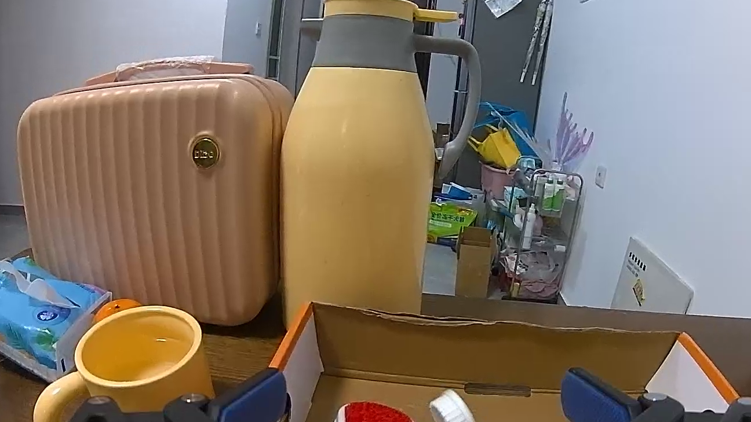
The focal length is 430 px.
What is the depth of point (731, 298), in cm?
86.5
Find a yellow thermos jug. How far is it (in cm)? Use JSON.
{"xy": [357, 146], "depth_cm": 32.7}
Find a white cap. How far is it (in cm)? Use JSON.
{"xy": [450, 413], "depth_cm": 29.7}
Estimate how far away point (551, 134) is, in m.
2.408
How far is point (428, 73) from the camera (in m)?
4.177
